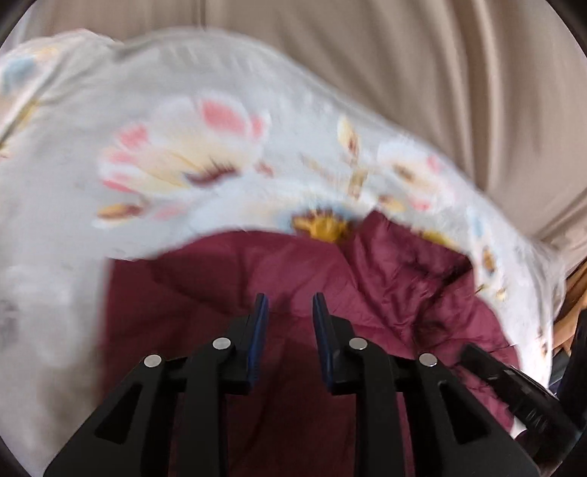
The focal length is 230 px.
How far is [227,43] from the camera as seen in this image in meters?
0.255

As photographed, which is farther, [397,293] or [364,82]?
[364,82]

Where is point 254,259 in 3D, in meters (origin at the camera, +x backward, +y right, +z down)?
(-0.158, -0.027, 0.014)

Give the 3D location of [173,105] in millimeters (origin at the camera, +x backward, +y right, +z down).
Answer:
(-232, -154, -171)

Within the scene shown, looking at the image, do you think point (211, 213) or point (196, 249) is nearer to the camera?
point (196, 249)

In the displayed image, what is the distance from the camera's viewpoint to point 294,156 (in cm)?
27.9

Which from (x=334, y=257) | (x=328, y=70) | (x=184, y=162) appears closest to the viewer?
(x=334, y=257)

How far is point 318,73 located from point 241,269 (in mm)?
331

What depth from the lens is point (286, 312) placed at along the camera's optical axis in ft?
0.488

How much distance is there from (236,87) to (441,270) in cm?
34.6

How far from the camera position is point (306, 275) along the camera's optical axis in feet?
0.534

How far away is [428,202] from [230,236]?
283 millimetres

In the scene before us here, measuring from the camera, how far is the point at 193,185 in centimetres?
21.7

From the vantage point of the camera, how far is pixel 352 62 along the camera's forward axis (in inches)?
10.46

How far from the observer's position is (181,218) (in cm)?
20.0

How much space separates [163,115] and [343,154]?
0.252 meters

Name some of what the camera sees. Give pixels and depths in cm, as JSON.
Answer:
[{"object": "white floral bedsheet", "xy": [177, 163], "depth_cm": 21.9}, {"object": "dark red quilted jacket", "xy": [366, 295], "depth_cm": 17.5}]

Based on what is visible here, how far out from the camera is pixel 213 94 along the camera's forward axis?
0.253 m
